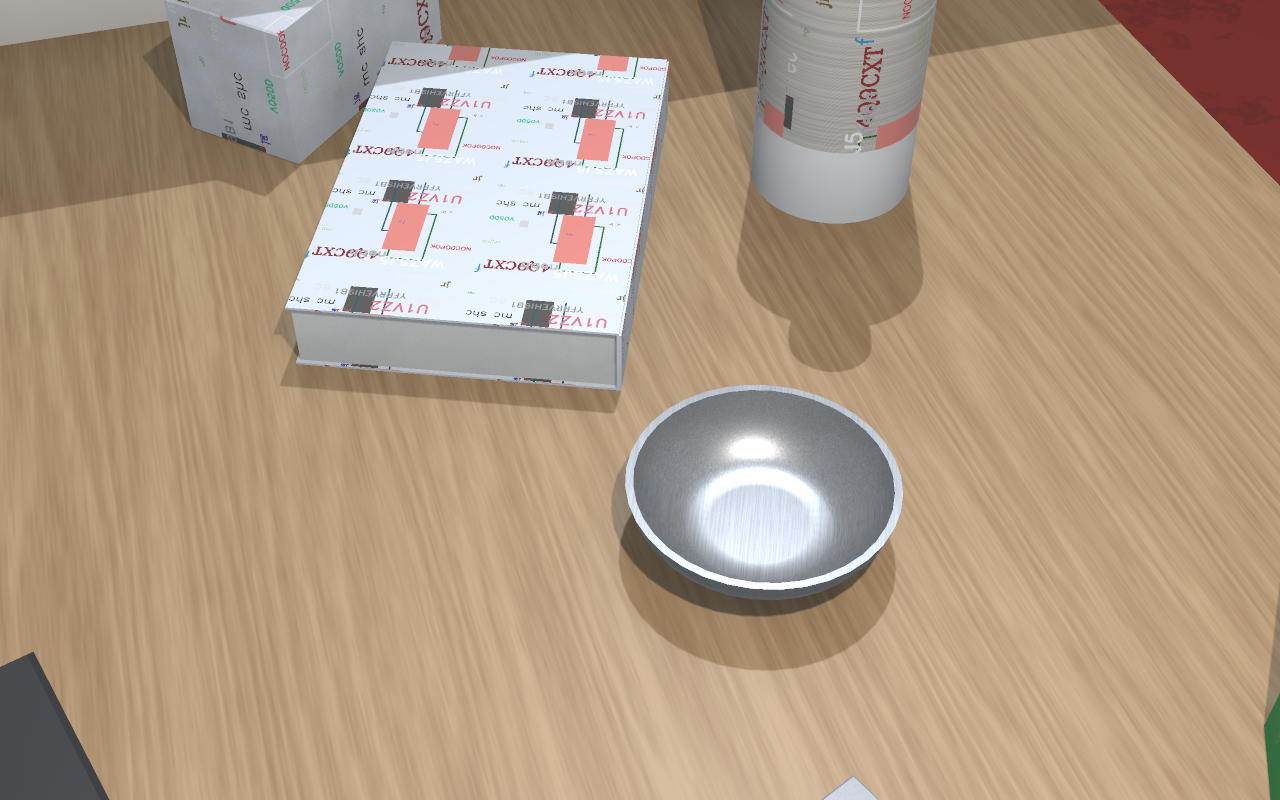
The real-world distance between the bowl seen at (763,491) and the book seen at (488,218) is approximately 7.0 inches.
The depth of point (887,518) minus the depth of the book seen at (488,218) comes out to -4.3 inches.
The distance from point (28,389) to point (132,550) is 4.2 inches.
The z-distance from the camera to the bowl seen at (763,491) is 24.7 inches.
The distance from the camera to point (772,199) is 29.9 inches.
